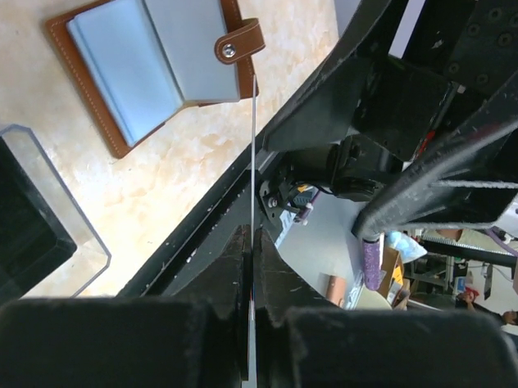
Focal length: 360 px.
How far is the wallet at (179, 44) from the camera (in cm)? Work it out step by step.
True size ≈ 12.9 cm
Opposite edges: (78, 91), (241, 16)
Apparent size = √((241 - 78)² + (91 - 16)²) = 179 px
Distance = focal length · true size / apparent size = 360 · 12.9 / 179 = 25.9 cm
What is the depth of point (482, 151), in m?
0.15
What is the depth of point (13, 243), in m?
0.19
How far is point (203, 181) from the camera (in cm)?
37.0
